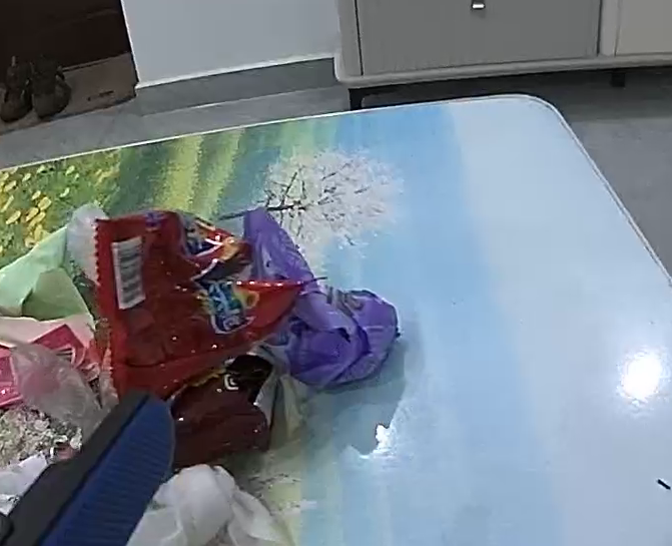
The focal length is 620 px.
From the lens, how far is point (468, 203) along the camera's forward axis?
1.221 ft

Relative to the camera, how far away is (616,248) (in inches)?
12.61

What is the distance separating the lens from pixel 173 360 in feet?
0.746

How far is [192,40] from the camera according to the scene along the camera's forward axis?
5.247ft

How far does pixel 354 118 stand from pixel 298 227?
0.144 meters

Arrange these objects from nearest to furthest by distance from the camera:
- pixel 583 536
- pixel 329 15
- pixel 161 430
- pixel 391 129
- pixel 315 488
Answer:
1. pixel 161 430
2. pixel 583 536
3. pixel 315 488
4. pixel 391 129
5. pixel 329 15

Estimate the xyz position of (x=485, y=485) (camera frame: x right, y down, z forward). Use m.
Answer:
(0.056, 0.085, 0.228)

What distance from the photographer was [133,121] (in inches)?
67.47

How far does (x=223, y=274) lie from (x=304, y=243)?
5.18 inches

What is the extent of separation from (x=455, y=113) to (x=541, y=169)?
0.104 m

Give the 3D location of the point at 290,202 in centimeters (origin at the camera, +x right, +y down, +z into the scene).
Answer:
(-3.0, -4.5, 40.2)

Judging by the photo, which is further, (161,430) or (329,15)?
(329,15)

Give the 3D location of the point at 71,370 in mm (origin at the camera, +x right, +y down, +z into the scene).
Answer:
(-108, 41, 233)

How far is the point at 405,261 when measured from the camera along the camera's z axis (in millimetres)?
340

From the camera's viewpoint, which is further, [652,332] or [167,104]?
[167,104]

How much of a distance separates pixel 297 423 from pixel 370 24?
3.895ft

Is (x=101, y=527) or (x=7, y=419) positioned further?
(x=7, y=419)

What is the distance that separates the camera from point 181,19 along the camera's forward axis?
5.112 feet

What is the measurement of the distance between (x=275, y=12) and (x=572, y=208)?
139.6cm

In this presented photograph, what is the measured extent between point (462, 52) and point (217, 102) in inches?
28.89

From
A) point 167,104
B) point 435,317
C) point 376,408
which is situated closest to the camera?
point 376,408

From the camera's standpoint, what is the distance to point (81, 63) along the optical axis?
220.8cm

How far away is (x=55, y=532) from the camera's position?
0.243 ft
